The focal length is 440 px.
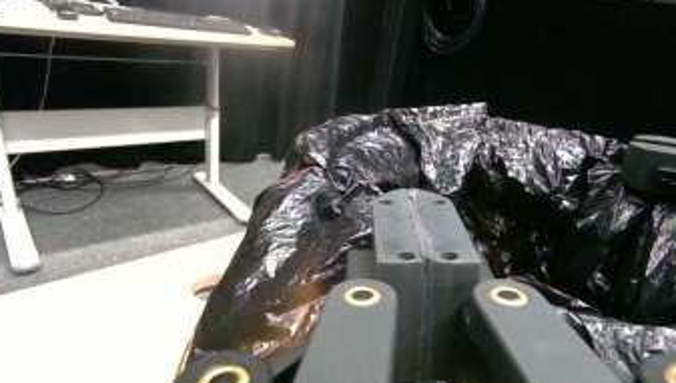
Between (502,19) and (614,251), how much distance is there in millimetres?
1187

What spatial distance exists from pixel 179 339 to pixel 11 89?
66.39 inches

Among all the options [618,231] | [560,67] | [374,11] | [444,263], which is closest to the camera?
[444,263]

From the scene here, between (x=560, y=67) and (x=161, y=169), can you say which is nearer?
(x=560, y=67)

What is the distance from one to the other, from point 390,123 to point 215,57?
1.709 meters

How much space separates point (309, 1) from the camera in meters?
2.190

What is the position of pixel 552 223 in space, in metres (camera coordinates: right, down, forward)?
(0.128, 0.019, 0.250)

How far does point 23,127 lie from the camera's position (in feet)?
5.146

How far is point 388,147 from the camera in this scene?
0.218 m

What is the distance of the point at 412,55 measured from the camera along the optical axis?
144.3 centimetres

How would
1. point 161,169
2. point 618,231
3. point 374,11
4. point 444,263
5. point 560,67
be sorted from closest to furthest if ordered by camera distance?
point 444,263, point 618,231, point 560,67, point 374,11, point 161,169

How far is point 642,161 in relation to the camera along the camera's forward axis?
22.0 centimetres

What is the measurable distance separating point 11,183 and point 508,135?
5.823 feet

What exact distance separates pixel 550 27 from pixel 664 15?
0.271m

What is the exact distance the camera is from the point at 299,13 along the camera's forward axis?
2184mm

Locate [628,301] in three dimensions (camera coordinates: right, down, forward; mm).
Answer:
(152, 58, 216)

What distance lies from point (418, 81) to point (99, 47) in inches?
47.94

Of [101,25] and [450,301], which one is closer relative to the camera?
[450,301]

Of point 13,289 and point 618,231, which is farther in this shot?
point 13,289

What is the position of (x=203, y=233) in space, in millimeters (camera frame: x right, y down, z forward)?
(-512, 163, 1703)

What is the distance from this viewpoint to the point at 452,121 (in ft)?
0.826

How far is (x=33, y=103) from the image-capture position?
5.593 feet

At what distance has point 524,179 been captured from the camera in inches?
9.69
